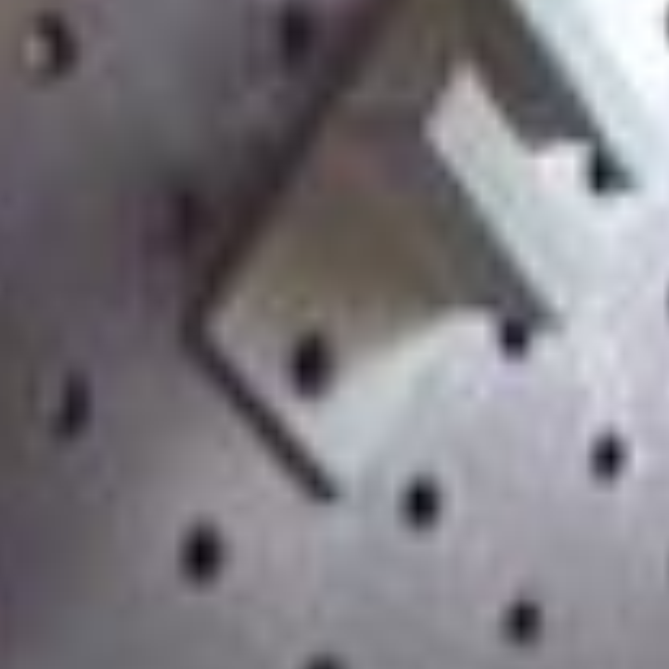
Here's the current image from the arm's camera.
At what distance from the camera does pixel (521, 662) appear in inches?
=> Estimated at 8.3 inches.
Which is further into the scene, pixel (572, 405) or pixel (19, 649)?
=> I'd go with pixel (572, 405).
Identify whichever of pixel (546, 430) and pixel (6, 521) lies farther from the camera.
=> Pixel (546, 430) is the farther one.
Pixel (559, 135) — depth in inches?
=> 7.4 inches or so.
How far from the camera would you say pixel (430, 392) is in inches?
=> The depth is 7.9 inches.
